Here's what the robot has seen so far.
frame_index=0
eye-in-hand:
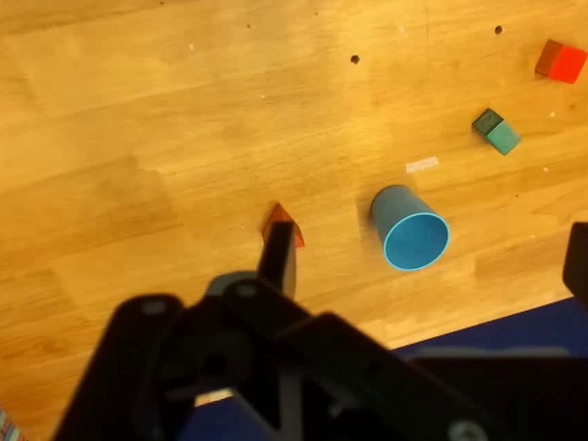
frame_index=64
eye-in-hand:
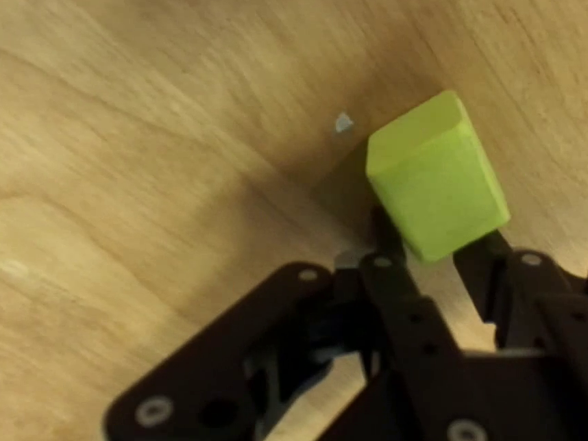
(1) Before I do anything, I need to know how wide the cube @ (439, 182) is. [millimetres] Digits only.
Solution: 30
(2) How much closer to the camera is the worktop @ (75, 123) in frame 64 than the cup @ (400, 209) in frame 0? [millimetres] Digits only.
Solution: 433
